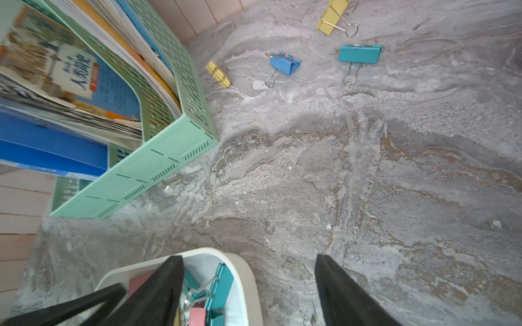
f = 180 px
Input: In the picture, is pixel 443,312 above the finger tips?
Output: No.
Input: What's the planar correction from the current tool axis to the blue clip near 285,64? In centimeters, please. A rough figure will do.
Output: 6 centimeters to the right; 9 centimeters up.
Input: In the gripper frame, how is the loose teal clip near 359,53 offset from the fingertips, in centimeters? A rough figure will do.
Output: 15 centimeters to the right; 10 centimeters up; 24 centimeters forward.
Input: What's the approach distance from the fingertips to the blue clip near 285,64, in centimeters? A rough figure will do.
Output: About 29 centimeters.
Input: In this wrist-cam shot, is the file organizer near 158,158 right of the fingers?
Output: No.
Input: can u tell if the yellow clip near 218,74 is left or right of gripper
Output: Left.
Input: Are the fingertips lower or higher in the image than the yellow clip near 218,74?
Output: Lower.
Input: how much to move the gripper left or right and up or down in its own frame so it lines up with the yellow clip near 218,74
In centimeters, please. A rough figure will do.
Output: 6 centimeters to the left; 7 centimeters up.
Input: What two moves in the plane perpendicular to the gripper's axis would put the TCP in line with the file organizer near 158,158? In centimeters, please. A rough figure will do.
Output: 16 centimeters to the left; 5 centimeters down.
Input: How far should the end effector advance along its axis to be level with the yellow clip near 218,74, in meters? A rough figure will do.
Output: About 0.31 meters.
